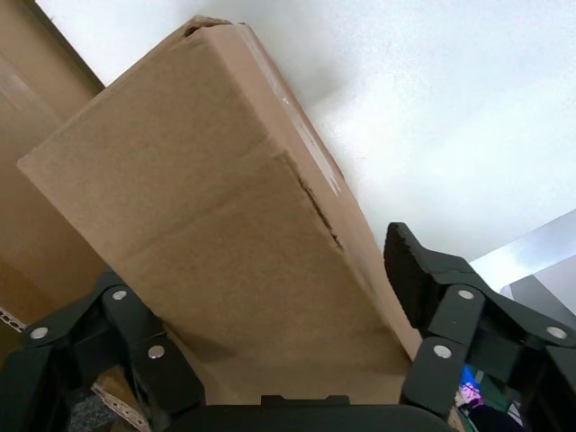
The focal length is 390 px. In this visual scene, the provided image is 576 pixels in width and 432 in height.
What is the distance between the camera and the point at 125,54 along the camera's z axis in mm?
240

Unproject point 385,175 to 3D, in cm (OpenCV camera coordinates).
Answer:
(7.5, -3.1, 31.4)

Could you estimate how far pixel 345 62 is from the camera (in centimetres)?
26.4

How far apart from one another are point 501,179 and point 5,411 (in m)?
0.35

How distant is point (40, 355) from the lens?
88mm

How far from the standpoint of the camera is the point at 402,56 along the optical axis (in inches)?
10.53

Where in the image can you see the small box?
(229, 234)

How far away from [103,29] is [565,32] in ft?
0.98

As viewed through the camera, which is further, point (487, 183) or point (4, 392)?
point (487, 183)

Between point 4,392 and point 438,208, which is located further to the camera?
point 438,208

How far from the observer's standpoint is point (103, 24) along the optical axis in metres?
0.23

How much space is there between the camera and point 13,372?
8.2cm

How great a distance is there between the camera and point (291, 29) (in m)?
0.25

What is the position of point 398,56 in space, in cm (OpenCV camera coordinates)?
(7.2, -10.6, 26.7)

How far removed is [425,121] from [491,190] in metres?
0.09

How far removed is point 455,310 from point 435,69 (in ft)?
0.70

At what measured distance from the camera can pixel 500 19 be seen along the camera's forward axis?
264 millimetres
